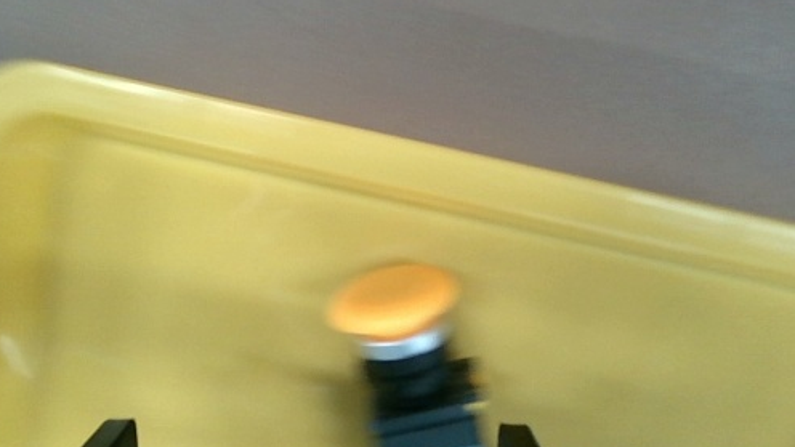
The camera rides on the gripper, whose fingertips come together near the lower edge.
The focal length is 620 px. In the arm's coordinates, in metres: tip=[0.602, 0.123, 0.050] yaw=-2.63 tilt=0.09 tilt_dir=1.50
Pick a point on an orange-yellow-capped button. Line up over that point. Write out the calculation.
Orange-yellow-capped button: pixel (390, 303)
Where the gripper would land: (339, 356)
Offset right in the image ≈ 0.018 m
Offset up in the image ≈ 0.023 m
Image right, in the arm's axes = (cos(yaw), sin(yaw)) = (cos(-2.63), sin(-2.63)) = (-0.872, -0.490)
Image up, in the arm's axes = (-sin(yaw), cos(yaw)) = (0.490, -0.872)
Move = offset right × image right + offset up × image up = 0.018 × (-0.872, -0.490) + 0.023 × (0.490, -0.872) = (-0.004, -0.029) m
New position = tip + move = (0.602, 0.123) + (-0.004, -0.029) = (0.598, 0.094) m
Distance to move = √((-0.004)² + (-0.029)²) = 0.029 m
Lined up before moving (within 0.02 m)? 0.029 ≥ 0.02, so no
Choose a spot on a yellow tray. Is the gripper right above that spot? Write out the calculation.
Yellow tray: pixel (138, 247)
Where the gripper would land: (339, 356)
Offset right in the image ≈ -0.068 m
Offset up in the image ≈ 0.039 m
Image right, in the arm's axes = (cos(yaw), sin(yaw)) = (cos(-2.63), sin(-2.63)) = (-0.872, -0.490)
Image up, in the arm's axes = (-sin(yaw), cos(yaw)) = (0.490, -0.872)
Move = offset right × image right + offset up × image up = -0.068 × (-0.872, -0.490) + 0.039 × (0.490, -0.872) = (0.078, -0.001) m
New position = tip + move = (0.602, 0.123) + (0.078, -0.001) = (0.680, 0.122) m
Distance to move = √(0.078² + (-0.001)²) = 0.078 m
Lined up (within 0.02 m)? 0.078 ≥ 0.02, so no
